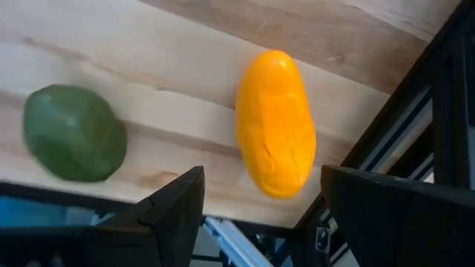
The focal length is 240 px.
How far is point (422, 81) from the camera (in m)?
0.176
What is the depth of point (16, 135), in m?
0.188
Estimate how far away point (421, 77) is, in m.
0.178
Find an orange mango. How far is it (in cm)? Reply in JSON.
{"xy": [276, 122], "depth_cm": 14.3}
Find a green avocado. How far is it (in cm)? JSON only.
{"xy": [74, 133], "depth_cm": 14.5}
